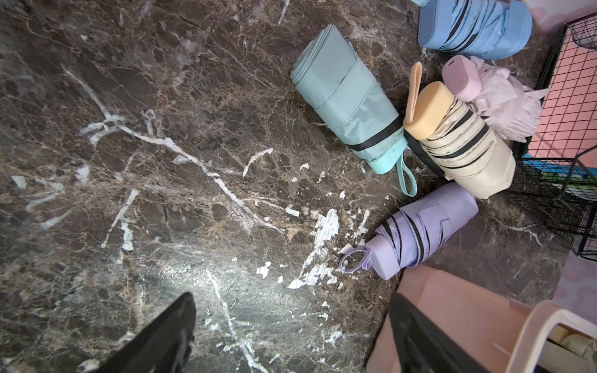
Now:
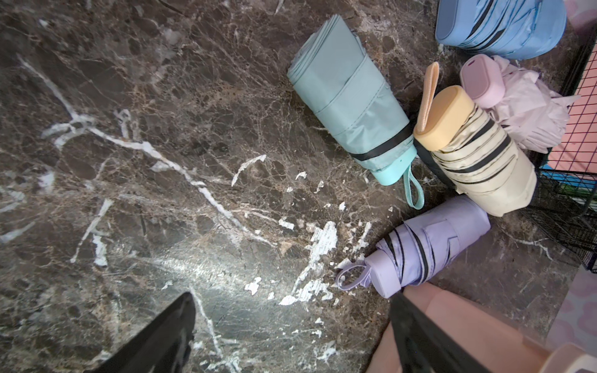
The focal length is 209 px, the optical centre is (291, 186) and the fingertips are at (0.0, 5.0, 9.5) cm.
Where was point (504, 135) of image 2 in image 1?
[482, 123]
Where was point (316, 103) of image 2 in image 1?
[316, 100]
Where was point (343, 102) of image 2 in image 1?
[340, 98]
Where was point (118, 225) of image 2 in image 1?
[143, 213]
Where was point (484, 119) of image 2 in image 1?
[464, 110]
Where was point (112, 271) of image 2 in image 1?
[137, 256]
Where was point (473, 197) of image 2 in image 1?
[460, 182]
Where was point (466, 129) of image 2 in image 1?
[448, 119]
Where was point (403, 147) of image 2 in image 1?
[394, 138]
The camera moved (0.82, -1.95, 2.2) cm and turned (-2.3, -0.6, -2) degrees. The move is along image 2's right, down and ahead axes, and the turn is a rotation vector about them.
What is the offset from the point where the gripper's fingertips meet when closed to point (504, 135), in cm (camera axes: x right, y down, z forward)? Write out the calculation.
Same point in image 1: (482, 123)
Lens distortion: small, but non-square pixels can throw off triangulation
Depth: about 19.8 cm
Right of the camera: about 20.3 cm
Down from the camera: about -4.5 cm
Offset = (right, down, depth) - fingertips = (20.3, -4.5, 19.8) - (0.0, 5.0, 9.5) = (20.3, -9.5, 10.3) cm
Is that point where the fingertips would close? no
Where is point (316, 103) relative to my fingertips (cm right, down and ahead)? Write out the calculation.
Same point in image 1: (316, 100)
Lens distortion: small, but non-square pixels can throw off triangulation
Depth: about 18.3 cm
Right of the camera: about 2.2 cm
Down from the camera: about -6.8 cm
Offset = (right, down, depth) - fingertips = (2.2, -6.8, 18.3) - (0.0, 5.0, 9.5) = (2.2, -11.8, 8.8) cm
Is that point where the fingertips would close? no
